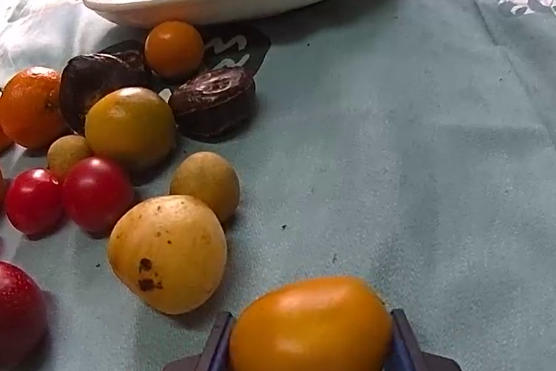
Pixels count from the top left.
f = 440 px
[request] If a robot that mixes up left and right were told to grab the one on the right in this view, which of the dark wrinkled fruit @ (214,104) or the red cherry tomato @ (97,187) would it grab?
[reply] the red cherry tomato
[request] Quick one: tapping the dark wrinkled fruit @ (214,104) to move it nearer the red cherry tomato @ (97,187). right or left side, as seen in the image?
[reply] right
